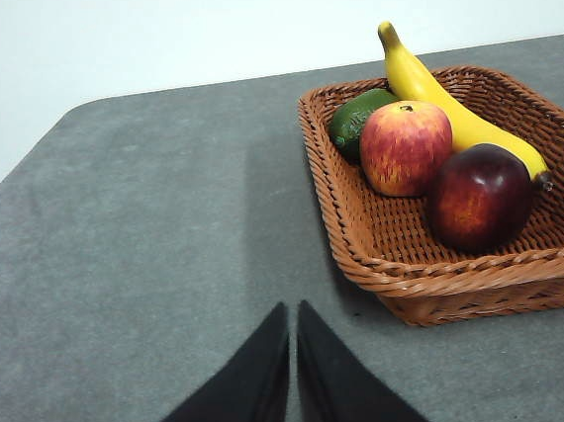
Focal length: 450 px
- More than 0.02m wide: is that true of the plum?
= Yes
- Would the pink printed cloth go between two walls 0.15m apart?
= Not in this picture
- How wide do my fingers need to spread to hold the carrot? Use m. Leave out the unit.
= Can't see any carrot
